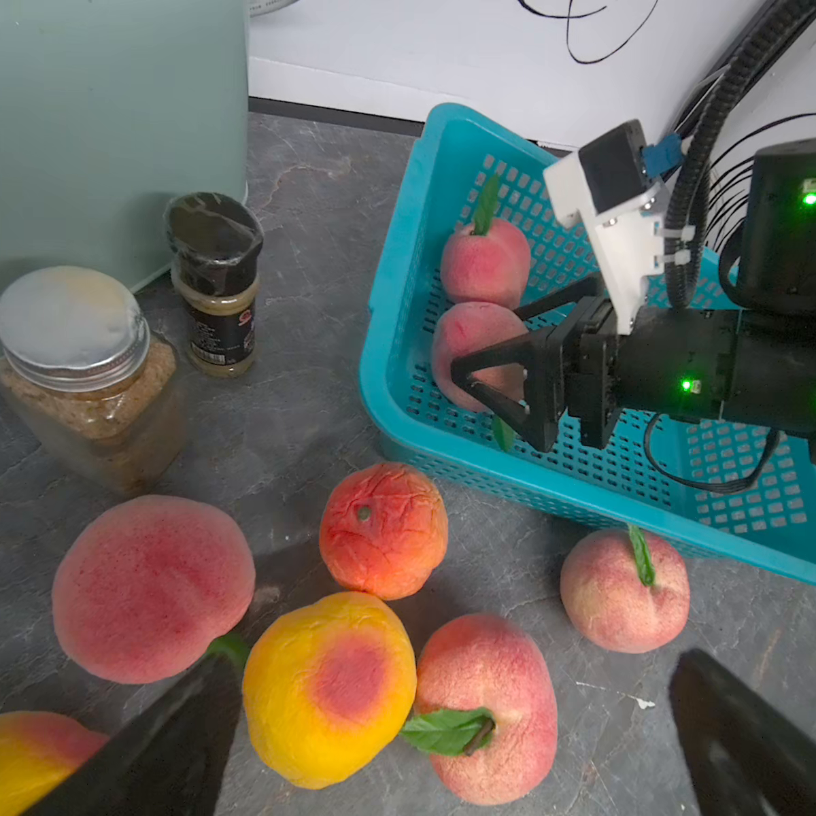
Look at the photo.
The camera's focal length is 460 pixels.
Query: Toward which side of the picture must the dark spice bottle be pushed to come into line with the gripper?
Result: right
Query: Should the gripper go down or up in the frame to narrow its gap to the dark spice bottle?
Result: up
Query: To get the dark spice bottle over to the pink peach, would it have to go right or left in the image?
Result: right
Query: gripper goes 170 mm forward, fingertips short of the pink peach?
Result: yes
